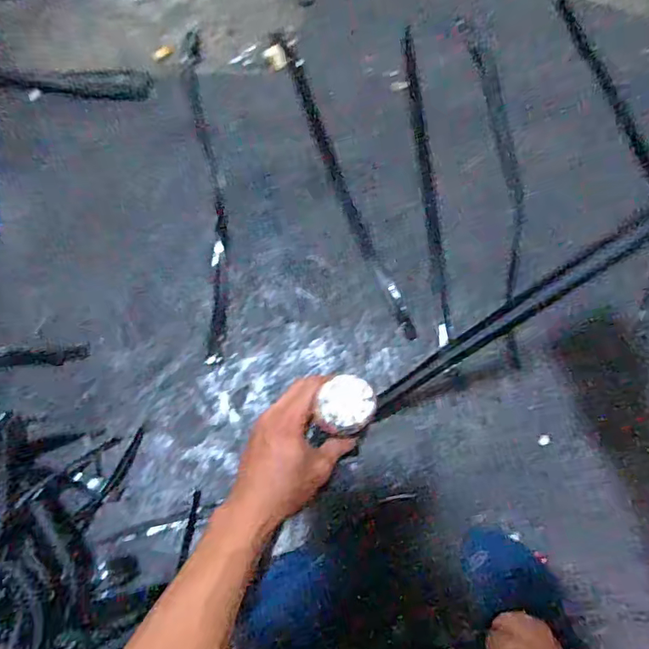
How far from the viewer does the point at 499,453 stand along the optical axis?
582 mm

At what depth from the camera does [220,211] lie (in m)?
0.627

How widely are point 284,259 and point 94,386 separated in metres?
0.262

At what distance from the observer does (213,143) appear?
0.632 m

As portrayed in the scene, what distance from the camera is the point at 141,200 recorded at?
63.5 cm

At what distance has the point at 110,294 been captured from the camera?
24.26 inches

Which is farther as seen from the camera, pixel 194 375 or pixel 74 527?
pixel 194 375

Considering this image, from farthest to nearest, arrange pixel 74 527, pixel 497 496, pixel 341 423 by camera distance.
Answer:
pixel 497 496
pixel 74 527
pixel 341 423

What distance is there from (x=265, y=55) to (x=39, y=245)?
38.2 centimetres

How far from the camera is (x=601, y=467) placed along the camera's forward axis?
1.838ft

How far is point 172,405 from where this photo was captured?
0.573 metres

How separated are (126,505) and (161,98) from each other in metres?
0.485

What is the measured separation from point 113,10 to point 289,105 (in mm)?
281

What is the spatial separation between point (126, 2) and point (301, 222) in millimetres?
397

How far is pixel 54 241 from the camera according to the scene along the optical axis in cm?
63.0

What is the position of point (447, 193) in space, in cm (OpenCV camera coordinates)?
(15.4, -16.5, 63.8)

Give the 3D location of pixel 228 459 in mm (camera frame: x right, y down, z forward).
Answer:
(-106, 148, 559)

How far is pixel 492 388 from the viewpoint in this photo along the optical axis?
58.5 centimetres

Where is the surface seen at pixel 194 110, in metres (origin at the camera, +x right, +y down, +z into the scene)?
(-0.164, -0.268, 0.638)

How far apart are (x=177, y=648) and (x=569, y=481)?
44.0cm

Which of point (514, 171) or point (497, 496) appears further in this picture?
point (514, 171)

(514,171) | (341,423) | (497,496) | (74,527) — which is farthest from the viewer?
(514,171)

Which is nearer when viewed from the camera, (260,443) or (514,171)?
(260,443)
